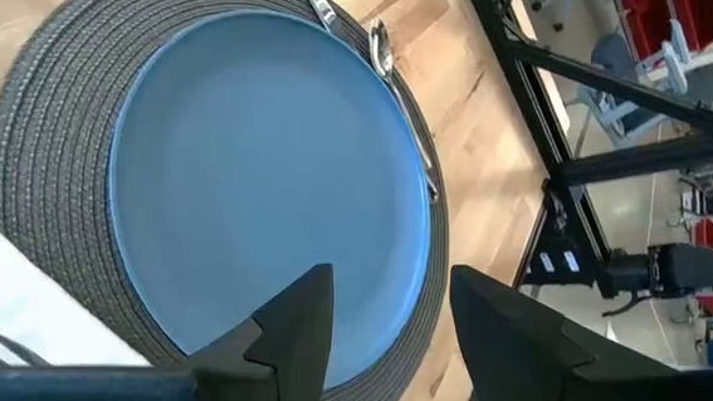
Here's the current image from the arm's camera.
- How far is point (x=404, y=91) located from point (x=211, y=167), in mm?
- ~226 millimeters
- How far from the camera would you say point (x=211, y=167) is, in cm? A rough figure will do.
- ~26 centimeters
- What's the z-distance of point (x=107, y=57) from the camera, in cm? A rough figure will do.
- ~22 centimeters
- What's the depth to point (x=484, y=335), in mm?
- ~82 millimeters
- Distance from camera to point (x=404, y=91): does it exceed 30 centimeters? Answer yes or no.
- Yes
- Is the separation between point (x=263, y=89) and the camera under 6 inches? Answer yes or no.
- No
